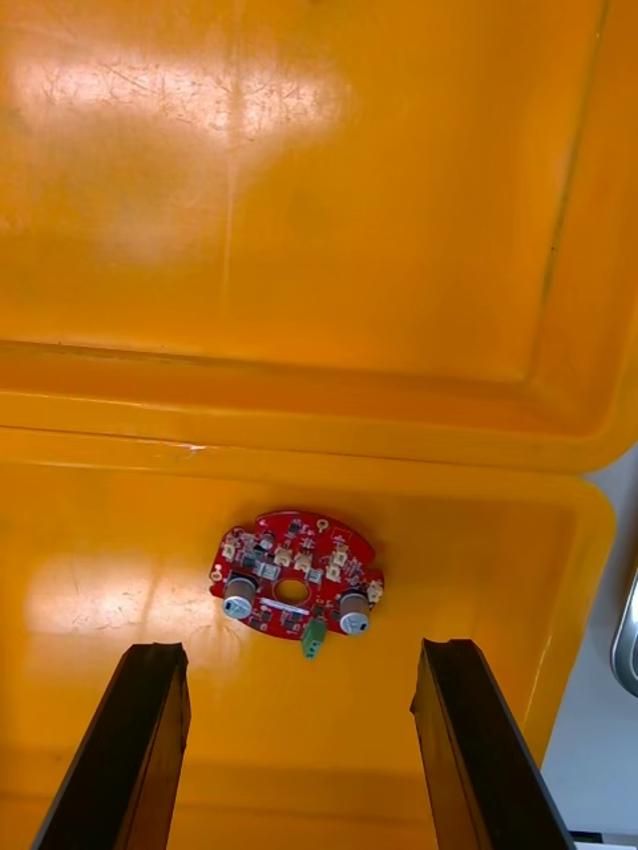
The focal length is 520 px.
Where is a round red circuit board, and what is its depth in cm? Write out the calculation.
Position in the image: (318, 559)
Edges: (217, 555), (381, 596)
Apparent size = √((381 − 217)² + (596 − 555)²) = 169 px
Real size ≈ 9.1 cm
Distance = focal length × real size / apparent size = 520 × 9.1 / 169 = 28.0 cm
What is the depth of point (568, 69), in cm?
22.1
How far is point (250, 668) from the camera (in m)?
0.315
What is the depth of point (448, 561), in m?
0.290
